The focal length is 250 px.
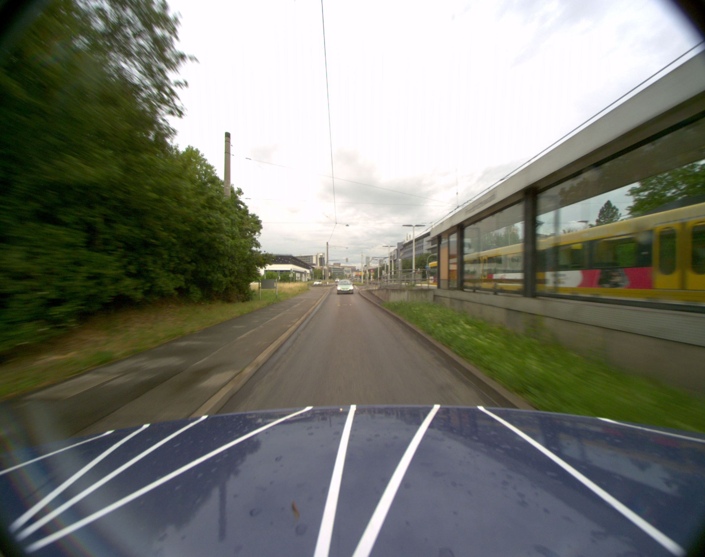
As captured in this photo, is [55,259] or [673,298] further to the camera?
[673,298]

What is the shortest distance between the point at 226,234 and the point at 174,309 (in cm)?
344

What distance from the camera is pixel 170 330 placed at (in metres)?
7.25

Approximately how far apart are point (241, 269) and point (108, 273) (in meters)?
7.28

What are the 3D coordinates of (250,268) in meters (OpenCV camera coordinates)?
(-6.07, -0.78, 14.54)

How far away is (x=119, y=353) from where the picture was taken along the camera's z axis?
16.5 feet

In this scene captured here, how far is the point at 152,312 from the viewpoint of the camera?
807 cm

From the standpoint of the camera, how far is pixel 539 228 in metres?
5.01

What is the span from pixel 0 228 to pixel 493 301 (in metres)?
9.13

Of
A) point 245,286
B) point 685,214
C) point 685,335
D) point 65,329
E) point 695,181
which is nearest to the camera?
point 685,335

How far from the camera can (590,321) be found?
367cm

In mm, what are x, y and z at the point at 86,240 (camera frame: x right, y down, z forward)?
(-5348, -809, 4955)

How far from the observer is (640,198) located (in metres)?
25.2

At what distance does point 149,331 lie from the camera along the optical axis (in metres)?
6.76

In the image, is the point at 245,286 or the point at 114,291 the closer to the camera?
the point at 114,291

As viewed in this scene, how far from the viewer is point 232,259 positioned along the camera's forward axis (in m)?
12.3

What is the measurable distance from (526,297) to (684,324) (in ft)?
7.94

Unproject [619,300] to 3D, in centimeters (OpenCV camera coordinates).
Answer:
(942, 67, 879)

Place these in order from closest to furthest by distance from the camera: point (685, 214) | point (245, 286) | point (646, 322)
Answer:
point (646, 322) < point (685, 214) < point (245, 286)

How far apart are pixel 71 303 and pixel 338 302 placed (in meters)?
13.8

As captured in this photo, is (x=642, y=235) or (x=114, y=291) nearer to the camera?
(x=642, y=235)

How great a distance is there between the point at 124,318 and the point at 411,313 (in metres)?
8.77

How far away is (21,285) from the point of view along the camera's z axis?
12.0 ft
